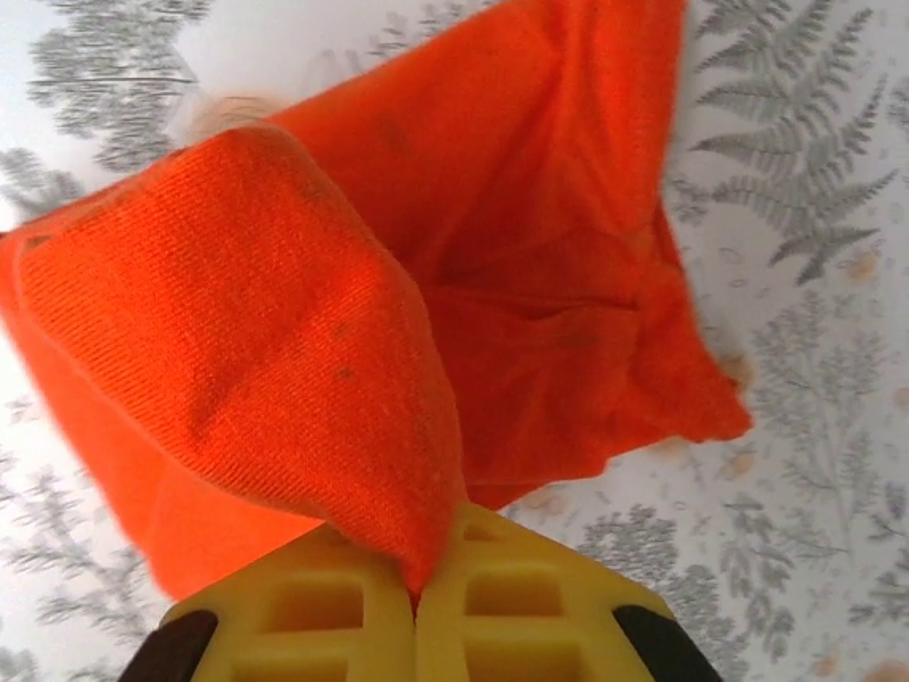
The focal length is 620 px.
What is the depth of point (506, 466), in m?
0.23
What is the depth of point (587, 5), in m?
0.20
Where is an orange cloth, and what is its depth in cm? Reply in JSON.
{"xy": [218, 328], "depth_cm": 6.7}
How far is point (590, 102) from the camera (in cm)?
21.0
